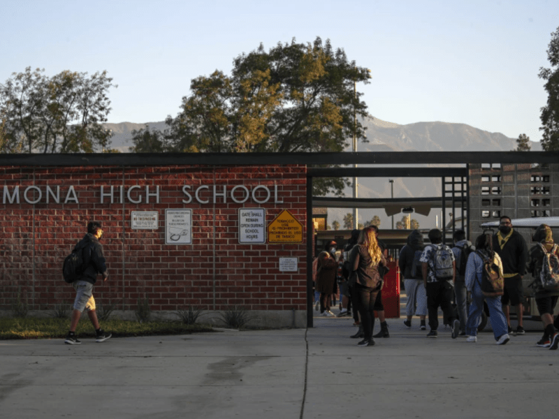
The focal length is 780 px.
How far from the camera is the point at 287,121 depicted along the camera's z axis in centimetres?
4551

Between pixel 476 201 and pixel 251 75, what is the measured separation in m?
30.4

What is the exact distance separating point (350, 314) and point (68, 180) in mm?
6941

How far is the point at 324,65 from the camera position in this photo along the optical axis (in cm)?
4580

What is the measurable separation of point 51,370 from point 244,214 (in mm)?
5676

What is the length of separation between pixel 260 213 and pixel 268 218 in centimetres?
18

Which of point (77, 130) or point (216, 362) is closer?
point (216, 362)

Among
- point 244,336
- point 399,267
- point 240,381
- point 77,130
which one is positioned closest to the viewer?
point 240,381

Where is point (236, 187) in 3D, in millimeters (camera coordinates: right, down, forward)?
(-763, -391, 13896)

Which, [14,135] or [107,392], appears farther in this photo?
[14,135]

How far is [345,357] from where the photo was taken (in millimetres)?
9944

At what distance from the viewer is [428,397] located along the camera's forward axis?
7370 millimetres

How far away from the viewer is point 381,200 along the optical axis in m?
35.0

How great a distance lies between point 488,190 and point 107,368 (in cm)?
839

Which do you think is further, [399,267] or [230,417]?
[399,267]

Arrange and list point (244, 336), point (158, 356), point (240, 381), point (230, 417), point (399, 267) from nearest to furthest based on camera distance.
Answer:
point (230, 417)
point (240, 381)
point (158, 356)
point (244, 336)
point (399, 267)

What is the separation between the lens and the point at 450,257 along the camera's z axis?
40.4 ft

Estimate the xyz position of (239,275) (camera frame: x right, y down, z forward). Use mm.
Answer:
(-710, 1167, 13827)

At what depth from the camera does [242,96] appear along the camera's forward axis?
141 ft

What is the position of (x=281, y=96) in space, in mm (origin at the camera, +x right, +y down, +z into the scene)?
(138, -6418, 44257)

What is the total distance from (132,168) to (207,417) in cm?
802

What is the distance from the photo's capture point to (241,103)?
42567mm

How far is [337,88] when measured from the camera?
1813 inches
